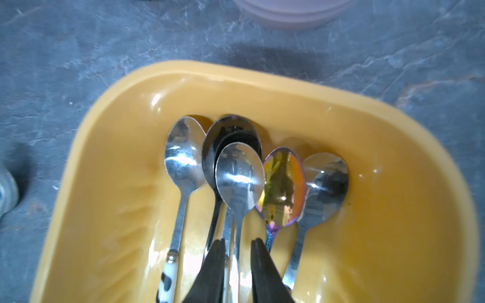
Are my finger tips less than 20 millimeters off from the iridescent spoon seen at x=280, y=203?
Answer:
nope
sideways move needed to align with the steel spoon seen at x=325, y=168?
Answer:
right by 56 millimeters
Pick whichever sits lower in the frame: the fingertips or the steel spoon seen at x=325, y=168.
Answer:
the fingertips
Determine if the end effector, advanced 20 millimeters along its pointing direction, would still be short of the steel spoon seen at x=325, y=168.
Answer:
yep
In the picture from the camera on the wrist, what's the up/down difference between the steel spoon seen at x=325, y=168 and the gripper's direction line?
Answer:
up by 30 millimeters
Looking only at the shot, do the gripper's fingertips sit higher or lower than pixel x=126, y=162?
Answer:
lower
